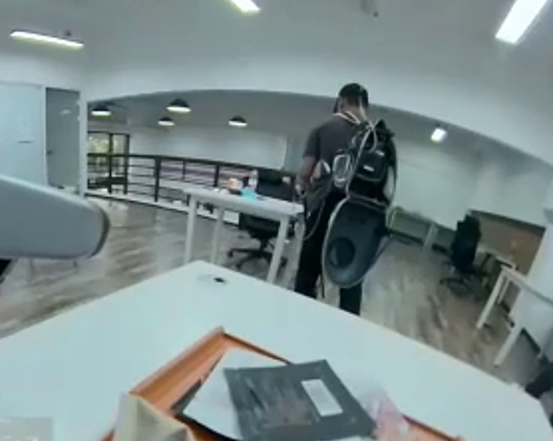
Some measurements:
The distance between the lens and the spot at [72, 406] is 0.20 metres.
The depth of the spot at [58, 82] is 4.79 metres.
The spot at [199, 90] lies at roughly 4.81 metres from the camera.
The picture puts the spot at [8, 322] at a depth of 1.28 metres.
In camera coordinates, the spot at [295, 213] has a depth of 2.18 metres.
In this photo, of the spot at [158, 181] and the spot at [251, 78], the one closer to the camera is the spot at [251, 78].
